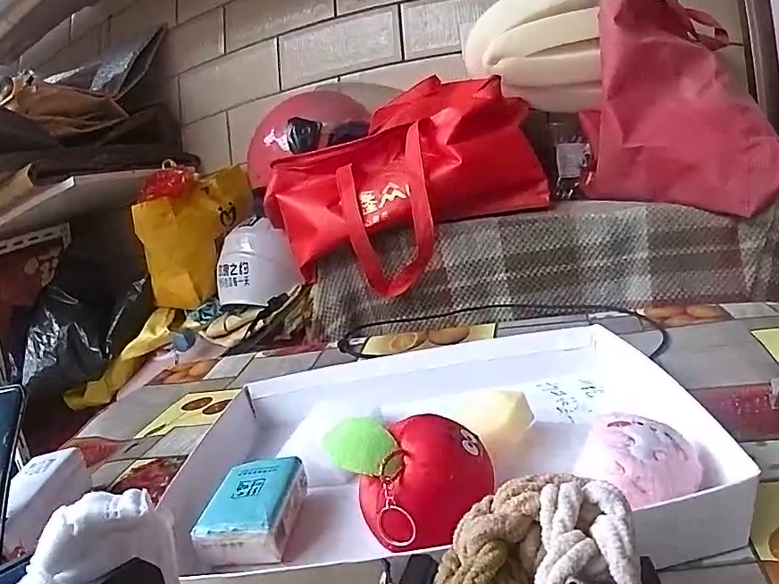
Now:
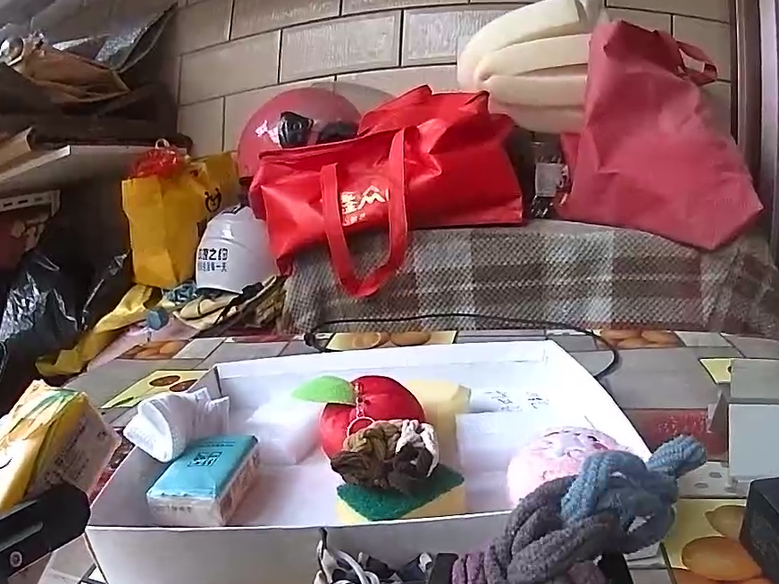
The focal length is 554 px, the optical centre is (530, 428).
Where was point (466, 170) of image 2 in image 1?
[486, 157]
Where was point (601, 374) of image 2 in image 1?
[655, 355]
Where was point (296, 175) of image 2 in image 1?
[311, 180]
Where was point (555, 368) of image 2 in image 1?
[606, 353]
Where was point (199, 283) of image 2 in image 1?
[223, 300]
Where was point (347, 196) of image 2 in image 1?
[366, 195]
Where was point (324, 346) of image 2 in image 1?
[360, 351]
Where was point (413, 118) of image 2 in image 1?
[425, 110]
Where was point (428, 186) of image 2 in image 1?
[449, 177]
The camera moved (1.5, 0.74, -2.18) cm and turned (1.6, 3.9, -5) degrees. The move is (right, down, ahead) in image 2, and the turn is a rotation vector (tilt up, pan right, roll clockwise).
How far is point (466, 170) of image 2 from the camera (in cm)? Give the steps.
In image 1: (486, 157)
Lens distortion: too large to triangulate
Depth by eye ≈ 69.6 cm
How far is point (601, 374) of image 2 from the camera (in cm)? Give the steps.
In image 1: (655, 355)
Lens distortion: small
Corrected for the turn = (655, 355) rotated by (-1.6, -3.9, 5) degrees = (621, 381)
Shift in x = 621 - 601 = 20 px
Pixels from centre = 621 - 530 = 91 px
Depth = (focal length * move right - pixels from centre * move ahead) / shift = (554 * 1.5 - 91 * (-2.18)) / 20 = (831 - (-198.38)) / 20 = 1029.38 / 20 = 51.5 cm
